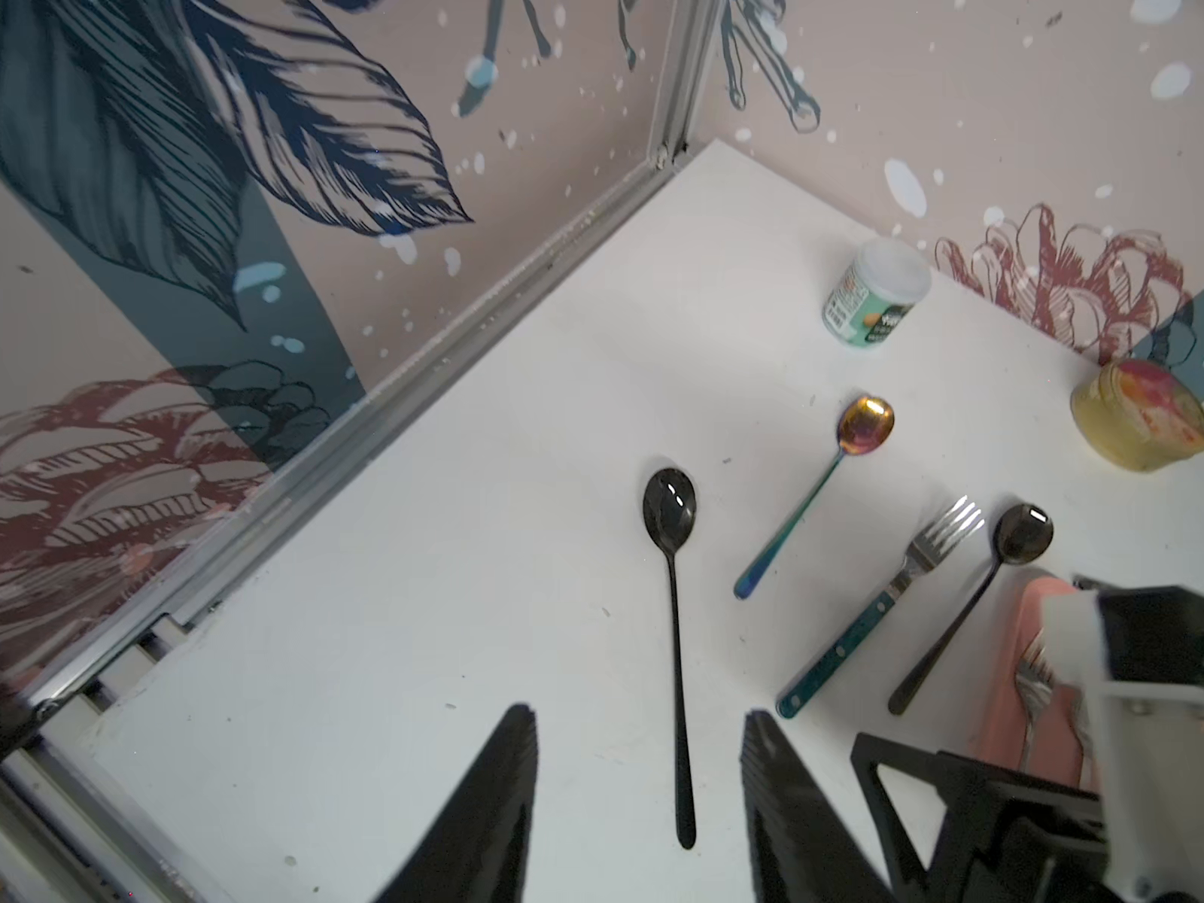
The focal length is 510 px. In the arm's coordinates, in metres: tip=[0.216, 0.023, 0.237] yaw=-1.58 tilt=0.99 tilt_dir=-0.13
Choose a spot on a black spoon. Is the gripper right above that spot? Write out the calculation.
Black spoon: pixel (1026, 528)
Where the gripper would land: (569, 737)
Offset right in the picture ≈ 0.352 m
Offset up in the picture ≈ 0.138 m
Picture right, in the arm's axes = (cos(yaw), sin(yaw)) = (cos(-1.58), sin(-1.58)) = (-0.009, -1.000)
Picture up, in the arm's axes = (-sin(yaw), cos(yaw)) = (1.000, -0.009)
Move = offset right · picture right + offset up · picture up = 0.352 · (-0.009, -1.000) + 0.138 · (1.000, -0.009) = (0.135, -0.353) m
Target = tip + move = (0.216, 0.023) + (0.135, -0.353) = (0.351, -0.330) m
Length of the move = √(0.135² + (-0.353)²) = 0.378 m
Lined up (within 0.02 m)? 0.378 ≥ 0.02, so no
